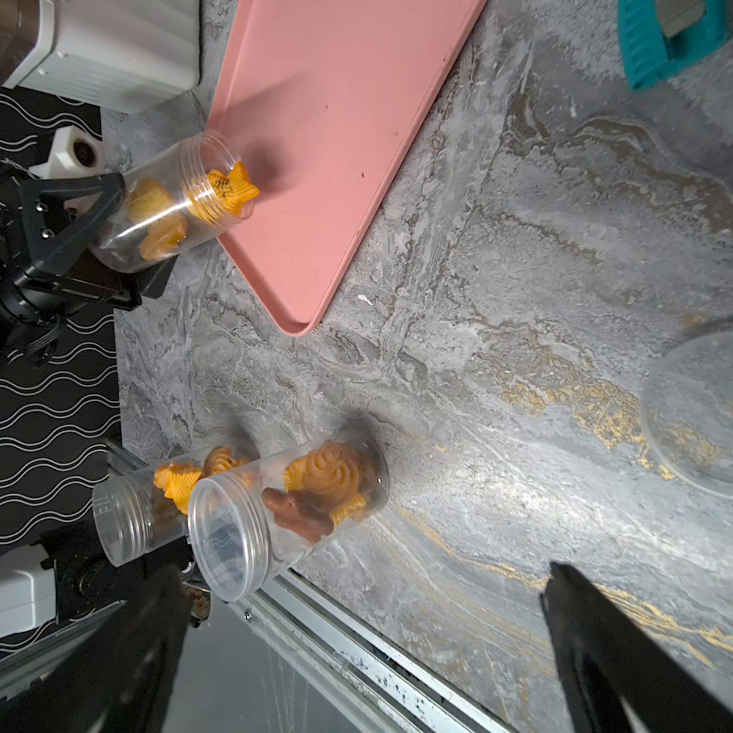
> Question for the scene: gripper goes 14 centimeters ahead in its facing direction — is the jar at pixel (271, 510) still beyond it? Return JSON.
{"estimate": false}
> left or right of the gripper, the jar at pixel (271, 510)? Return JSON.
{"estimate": "left"}
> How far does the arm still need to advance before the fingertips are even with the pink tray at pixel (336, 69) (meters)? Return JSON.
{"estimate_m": 0.282}
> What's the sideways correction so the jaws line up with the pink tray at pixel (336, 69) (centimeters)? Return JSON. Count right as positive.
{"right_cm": -2.7}
